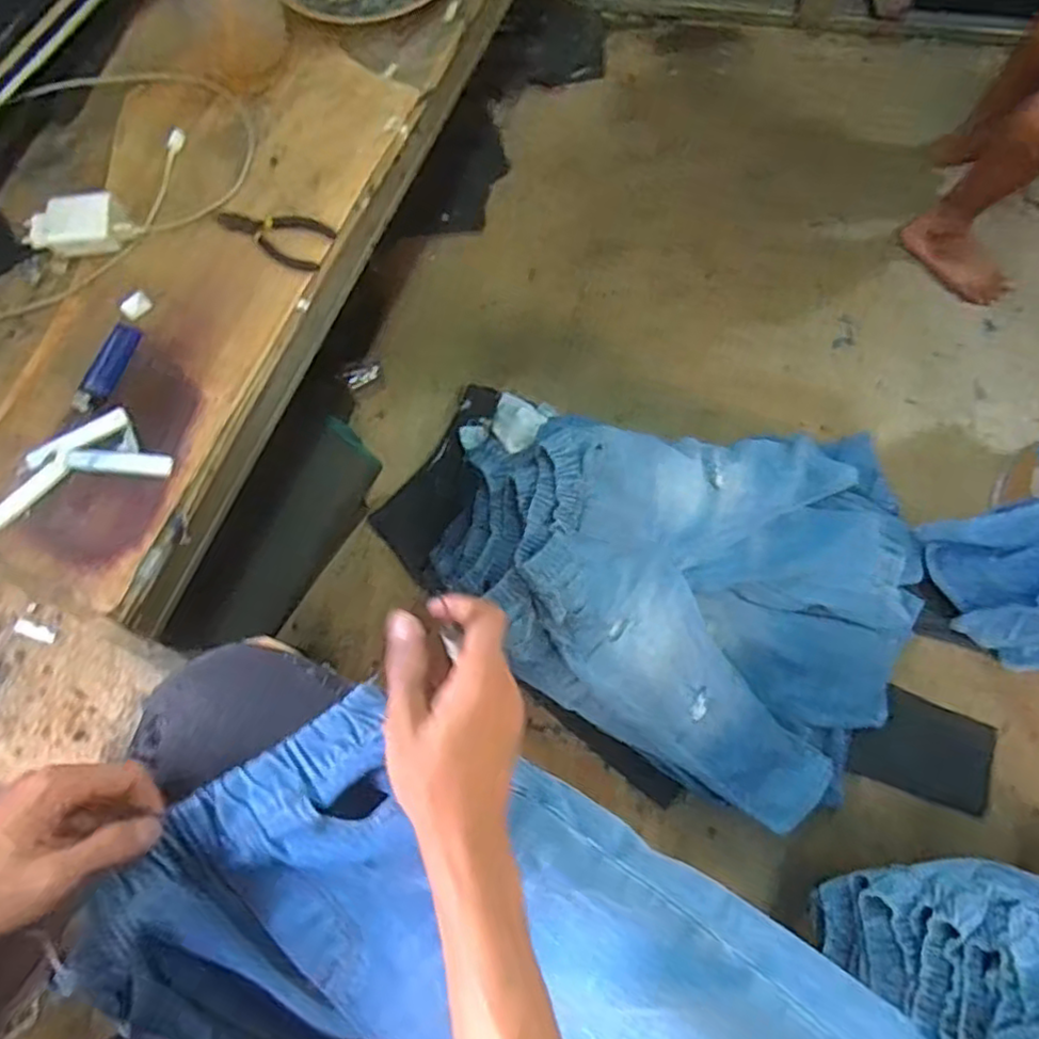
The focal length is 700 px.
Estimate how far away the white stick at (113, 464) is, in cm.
57.1
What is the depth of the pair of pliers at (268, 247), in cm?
62.6
